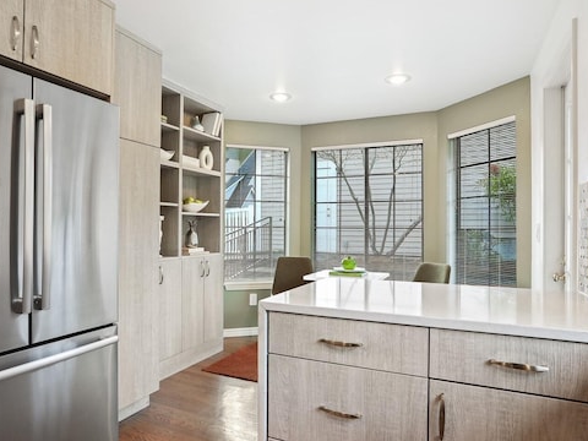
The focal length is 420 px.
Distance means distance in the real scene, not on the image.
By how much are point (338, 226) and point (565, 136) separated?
262 centimetres

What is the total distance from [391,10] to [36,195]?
2.12 m

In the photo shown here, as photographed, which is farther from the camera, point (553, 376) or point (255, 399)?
point (255, 399)

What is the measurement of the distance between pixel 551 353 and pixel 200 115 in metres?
3.74

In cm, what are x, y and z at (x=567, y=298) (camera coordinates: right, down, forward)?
(109, 31, 172)

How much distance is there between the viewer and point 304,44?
9.52 ft

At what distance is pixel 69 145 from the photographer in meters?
1.85

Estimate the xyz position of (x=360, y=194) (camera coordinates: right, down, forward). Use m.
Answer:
(0.79, -0.31, 5.03)

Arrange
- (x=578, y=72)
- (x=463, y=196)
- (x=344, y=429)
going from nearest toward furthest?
(x=344, y=429) → (x=578, y=72) → (x=463, y=196)

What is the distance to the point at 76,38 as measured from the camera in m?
1.98

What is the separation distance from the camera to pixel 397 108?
4.52 m

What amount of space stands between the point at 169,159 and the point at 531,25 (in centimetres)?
272

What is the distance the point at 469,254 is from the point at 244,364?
2.44 m

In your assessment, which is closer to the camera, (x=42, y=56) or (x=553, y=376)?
(x=553, y=376)

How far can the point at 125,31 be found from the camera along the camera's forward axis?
8.68ft

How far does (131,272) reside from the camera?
2.62m

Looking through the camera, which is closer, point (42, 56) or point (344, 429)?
point (344, 429)

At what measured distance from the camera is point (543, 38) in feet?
9.34

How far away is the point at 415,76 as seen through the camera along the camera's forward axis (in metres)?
3.54

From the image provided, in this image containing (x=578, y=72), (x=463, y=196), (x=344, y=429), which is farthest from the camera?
(x=463, y=196)

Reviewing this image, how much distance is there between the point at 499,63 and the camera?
10.7ft

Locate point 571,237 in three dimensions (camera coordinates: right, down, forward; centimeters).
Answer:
(154, 10, 242)

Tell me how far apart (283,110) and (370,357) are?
3.61 metres
